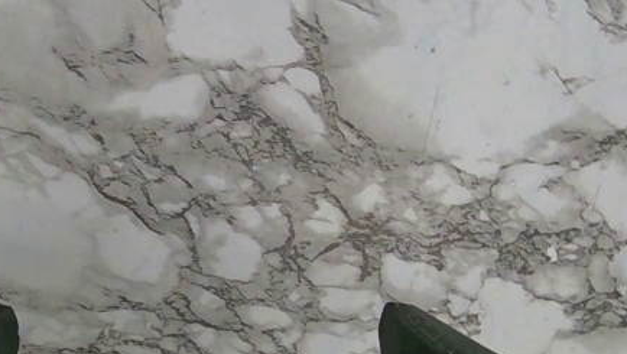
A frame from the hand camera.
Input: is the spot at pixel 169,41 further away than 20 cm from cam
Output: Yes.
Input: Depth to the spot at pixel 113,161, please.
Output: Around 24.5 cm.
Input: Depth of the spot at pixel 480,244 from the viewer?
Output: Around 32.1 cm.
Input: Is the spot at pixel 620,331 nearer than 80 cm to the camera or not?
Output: Yes.
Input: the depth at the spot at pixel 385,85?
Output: Around 29.4 cm.
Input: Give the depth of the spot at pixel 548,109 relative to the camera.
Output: Around 33.3 cm.
